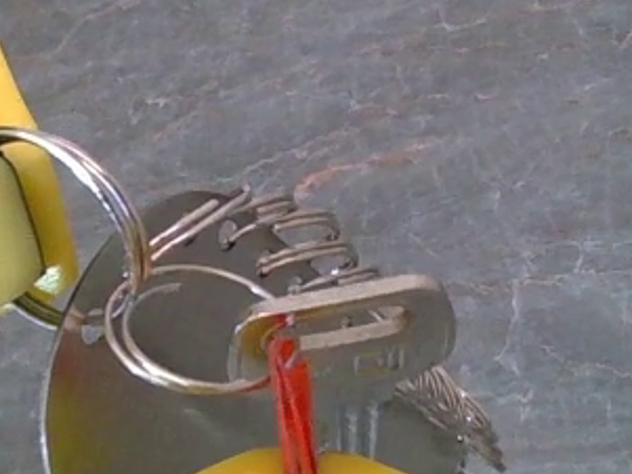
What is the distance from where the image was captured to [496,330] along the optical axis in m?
0.42

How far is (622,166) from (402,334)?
366mm

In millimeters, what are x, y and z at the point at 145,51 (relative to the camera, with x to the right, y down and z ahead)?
(-139, -152, 662)

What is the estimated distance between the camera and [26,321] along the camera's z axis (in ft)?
1.86

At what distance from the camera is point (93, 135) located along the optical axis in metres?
0.64

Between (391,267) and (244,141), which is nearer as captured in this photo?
(391,267)

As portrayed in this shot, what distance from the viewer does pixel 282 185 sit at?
1.735 feet

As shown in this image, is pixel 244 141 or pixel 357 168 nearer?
pixel 357 168

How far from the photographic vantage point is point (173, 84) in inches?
24.65

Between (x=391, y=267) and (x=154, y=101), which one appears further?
(x=154, y=101)

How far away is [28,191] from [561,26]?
0.47m

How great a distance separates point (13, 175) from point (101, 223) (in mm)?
518

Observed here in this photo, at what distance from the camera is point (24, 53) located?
739 mm

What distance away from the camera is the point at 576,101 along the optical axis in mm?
465

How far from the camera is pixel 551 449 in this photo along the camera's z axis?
15.07 inches

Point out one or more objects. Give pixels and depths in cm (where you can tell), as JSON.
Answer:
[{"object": "silver keyring", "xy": [87, 206]}, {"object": "silver key", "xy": [362, 317]}, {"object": "round metal tag", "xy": [106, 422], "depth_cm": 9.9}, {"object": "smaller ring", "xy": [164, 328]}]

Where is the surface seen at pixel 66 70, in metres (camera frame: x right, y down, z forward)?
(-0.215, -0.144, 0.697)
